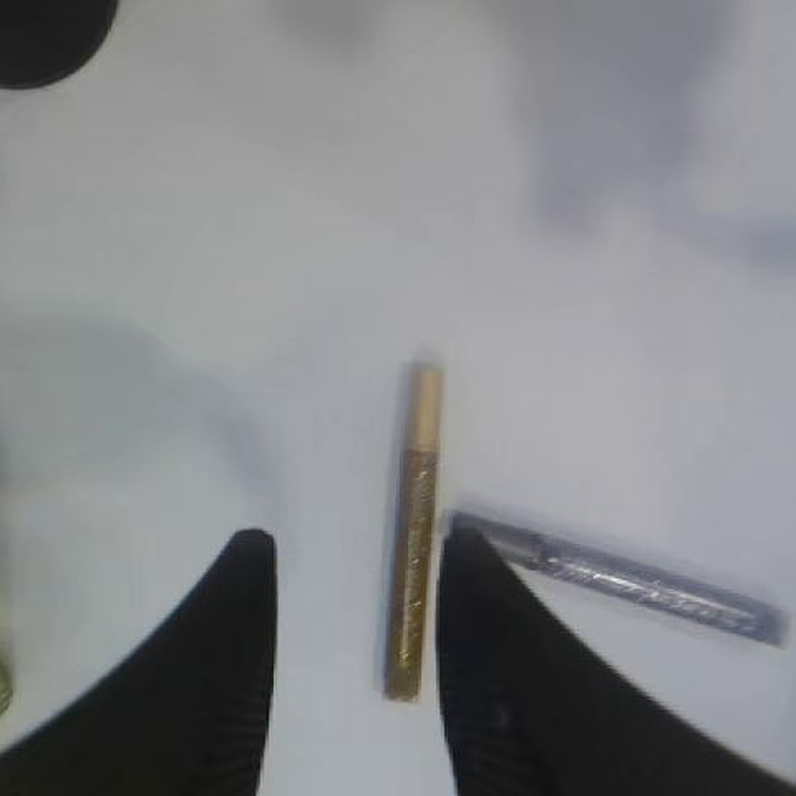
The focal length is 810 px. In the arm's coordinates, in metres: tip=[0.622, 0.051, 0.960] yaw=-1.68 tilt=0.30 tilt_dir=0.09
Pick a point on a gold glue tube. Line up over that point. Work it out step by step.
Gold glue tube: pixel (417, 493)
Going straight down, the gripper lands at: (381, 418)
Gap right in the picture ~ 0.014 m
Gap up in the picture ~ -0.026 m
Picture right, in the arm's axes = (cos(yaw), sin(yaw)) = (cos(-1.68), sin(-1.68)) = (-0.109, -0.994)
Picture up, in the arm's axes = (-sin(yaw), cos(yaw)) = (0.994, -0.109)
Move = gap right * picture right + gap up * picture up = 0.014 * (-0.109, -0.994) + (-0.026) * (0.994, -0.109) = (-0.027, -0.011) m
Goal = tip + move = (0.622, 0.051) + (-0.027, -0.011) = (0.595, 0.040) m
Length of the move = sqrt((-0.027)**2 + (-0.011)**2) = 0.029 m
Lined up to begin with (within 0.02 m)? 0.029 >= 0.02, so no
